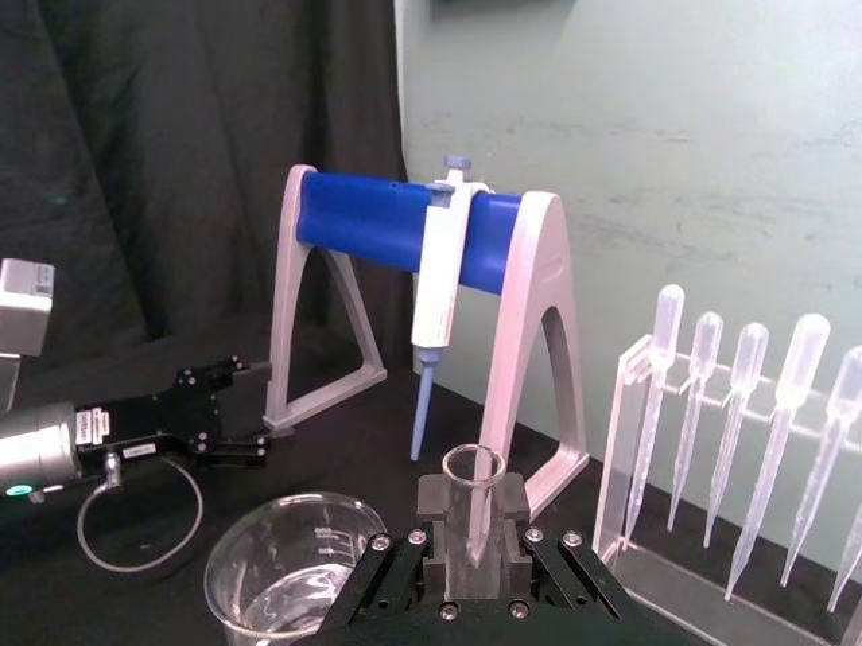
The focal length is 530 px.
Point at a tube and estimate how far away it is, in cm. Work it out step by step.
Location: (474, 470)
Opposite edges: (445, 522), (501, 522)
Size in pixels = 501 - 445 = 56 px
Real size ≈ 1.5 cm
Distance = focal length · real size / size in pixels = 530 · 1.5 / 56 = 14.2 cm
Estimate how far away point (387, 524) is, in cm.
47.0
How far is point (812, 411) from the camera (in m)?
0.278
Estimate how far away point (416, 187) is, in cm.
43.5
